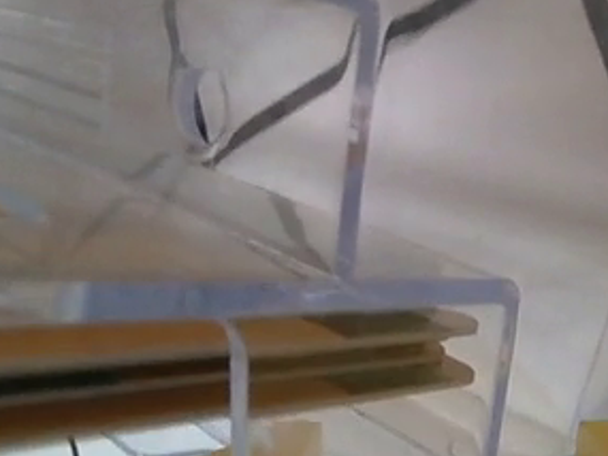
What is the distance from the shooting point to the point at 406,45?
14.2 centimetres

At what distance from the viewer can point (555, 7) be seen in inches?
4.64

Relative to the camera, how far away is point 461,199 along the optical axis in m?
0.14

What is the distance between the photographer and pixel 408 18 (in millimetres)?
140

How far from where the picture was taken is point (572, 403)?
12.6cm

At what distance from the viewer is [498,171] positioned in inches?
5.12

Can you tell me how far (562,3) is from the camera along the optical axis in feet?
0.38

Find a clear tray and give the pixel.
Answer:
(92,107)
